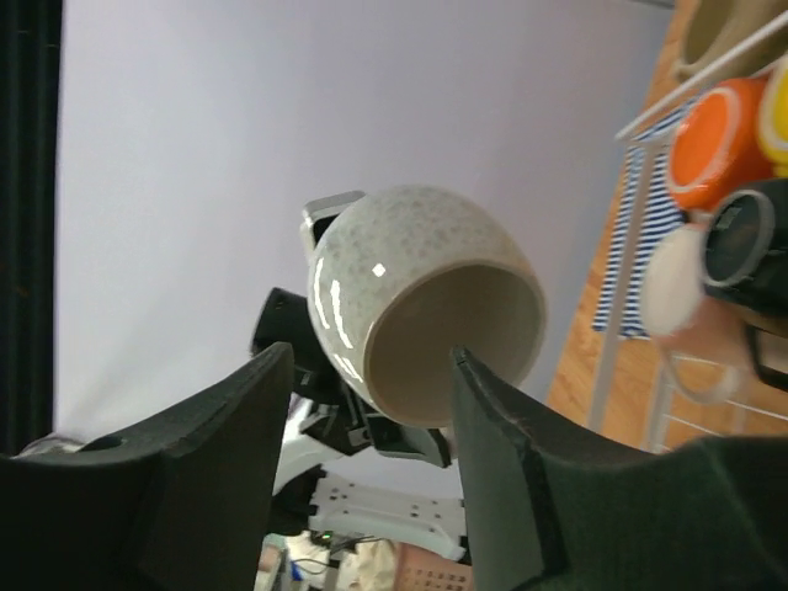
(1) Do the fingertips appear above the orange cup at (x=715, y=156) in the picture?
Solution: no
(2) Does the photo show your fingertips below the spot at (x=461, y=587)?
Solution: no
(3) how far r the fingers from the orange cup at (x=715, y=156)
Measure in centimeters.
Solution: ~27.3 cm
